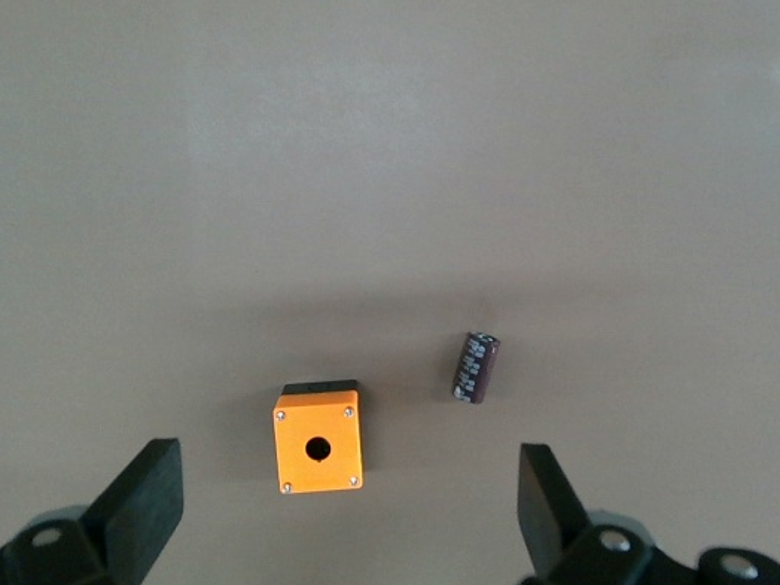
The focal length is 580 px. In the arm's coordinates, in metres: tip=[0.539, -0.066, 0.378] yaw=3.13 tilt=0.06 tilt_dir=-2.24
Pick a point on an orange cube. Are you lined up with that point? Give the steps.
Orange cube: pixel (317, 441)
Where the gripper would land: (364, 281)
Gap right in the picture ≈ -0.042 m
Gap up in the picture ≈ -0.134 m
Picture right, in the arm's axes = (cos(yaw), sin(yaw)) = (cos(3.13), sin(3.13)) = (-1.000, 0.012)
Picture up, in the arm's axes = (-sin(yaw), cos(yaw)) = (-0.012, -1.000)
Move = gap right * picture right + gap up * picture up = -0.042 * (-1.000, 0.012) + (-0.134) * (-0.012, -1.000) = (0.044, 0.133) m
New position = tip + move = (0.539, -0.066) + (0.044, 0.133) = (0.583, 0.067) m
Length of the move = sqrt(0.044^2 + 0.133^2) = 0.140 m
Lined up (within 0.02 m)? 0.140 >= 0.02, so no
